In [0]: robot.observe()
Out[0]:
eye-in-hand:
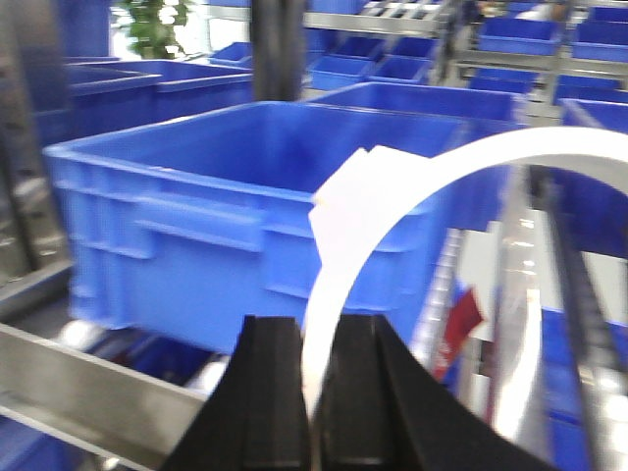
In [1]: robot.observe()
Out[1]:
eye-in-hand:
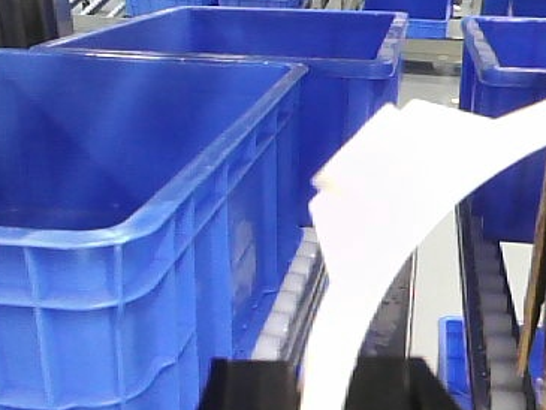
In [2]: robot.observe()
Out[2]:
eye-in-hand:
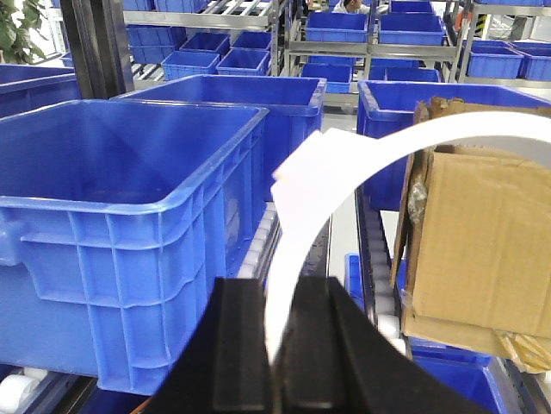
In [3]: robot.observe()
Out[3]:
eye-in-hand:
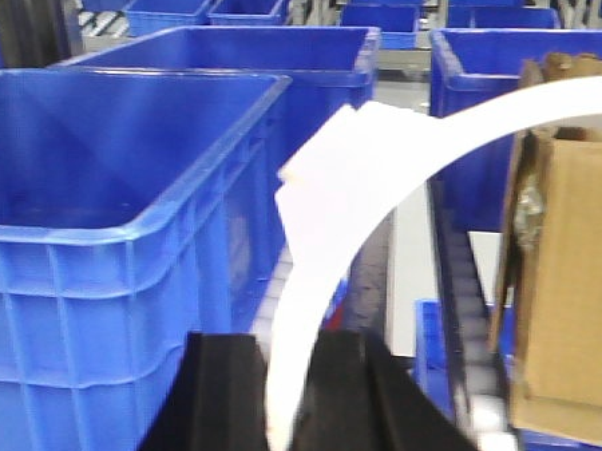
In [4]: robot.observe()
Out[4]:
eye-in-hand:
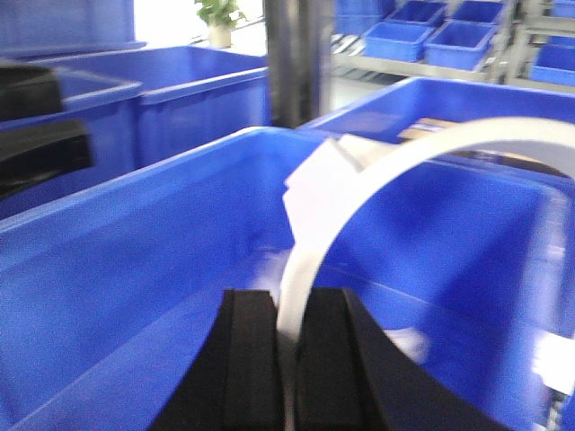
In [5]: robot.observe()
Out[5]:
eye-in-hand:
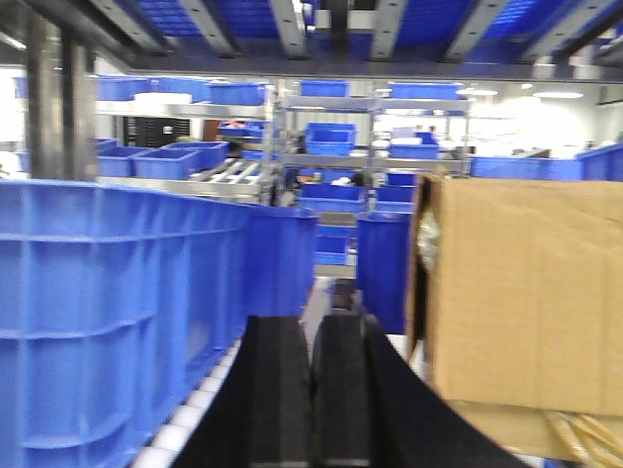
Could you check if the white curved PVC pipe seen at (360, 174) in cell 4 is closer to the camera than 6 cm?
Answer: no
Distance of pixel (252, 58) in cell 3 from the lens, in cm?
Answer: 111.5 cm
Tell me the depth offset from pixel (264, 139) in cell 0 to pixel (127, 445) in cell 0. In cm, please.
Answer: -34.5 cm
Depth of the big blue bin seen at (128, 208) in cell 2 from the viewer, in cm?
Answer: 28.6 cm
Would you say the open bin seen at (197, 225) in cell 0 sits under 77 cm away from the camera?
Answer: yes
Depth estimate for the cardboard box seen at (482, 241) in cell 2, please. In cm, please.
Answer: 38.1 cm
